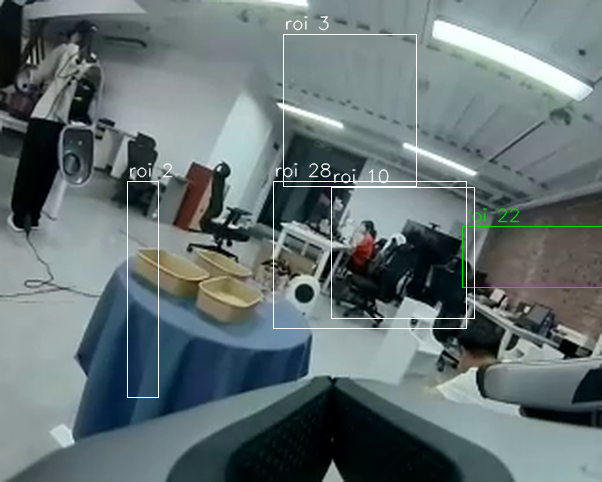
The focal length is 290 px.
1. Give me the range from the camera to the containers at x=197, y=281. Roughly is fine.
2 ft
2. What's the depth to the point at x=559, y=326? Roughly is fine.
6 ft
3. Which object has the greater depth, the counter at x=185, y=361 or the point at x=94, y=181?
the point at x=94, y=181
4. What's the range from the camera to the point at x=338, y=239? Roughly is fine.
13 ft
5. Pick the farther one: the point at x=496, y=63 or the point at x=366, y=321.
the point at x=366, y=321
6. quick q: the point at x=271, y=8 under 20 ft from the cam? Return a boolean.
true
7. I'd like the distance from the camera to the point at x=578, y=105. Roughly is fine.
6 ft
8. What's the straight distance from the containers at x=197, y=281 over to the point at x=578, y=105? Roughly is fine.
11 ft
